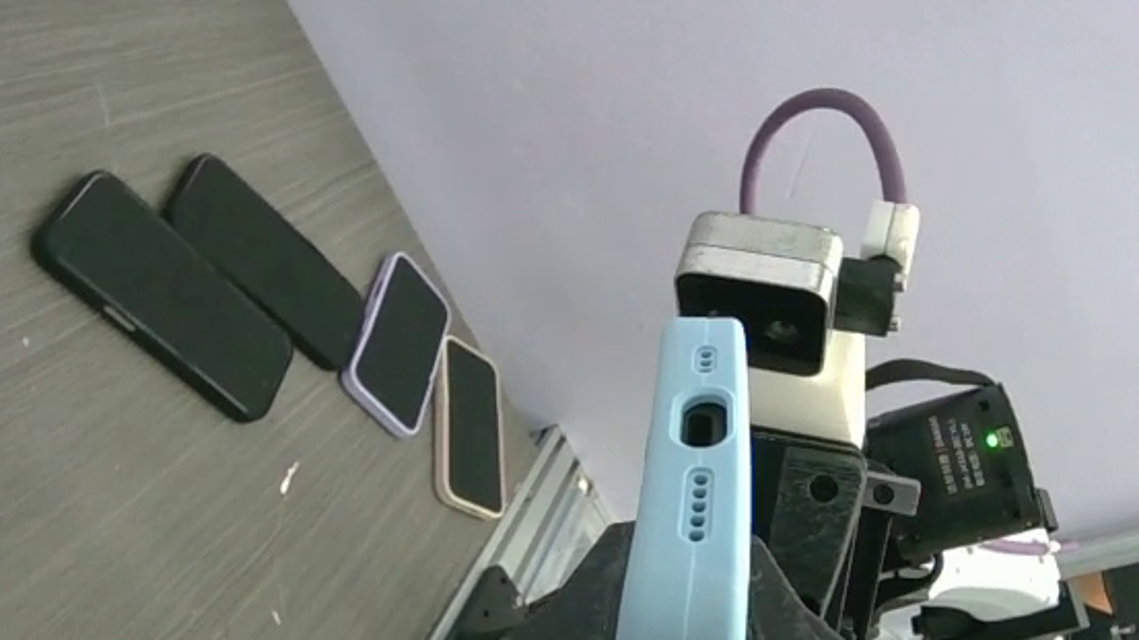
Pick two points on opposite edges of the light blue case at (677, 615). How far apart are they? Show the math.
Physical size: about 1.3 cm
Endpoints: (618, 613), (746, 618)
Apparent size = sqrt((746 - 618)^2 + (618 - 613)^2) = 128 px
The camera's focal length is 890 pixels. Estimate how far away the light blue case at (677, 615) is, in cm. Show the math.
Depth = focal length * physical size / apparent size = 890 * 1.3 / 128 = 9.0 cm
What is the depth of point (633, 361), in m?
0.848
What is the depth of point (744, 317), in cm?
24.6
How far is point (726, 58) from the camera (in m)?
0.702
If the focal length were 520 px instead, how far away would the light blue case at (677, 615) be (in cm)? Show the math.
Depth = focal length * physical size / apparent size = 520 * 1.3 / 128 = 5.3 cm
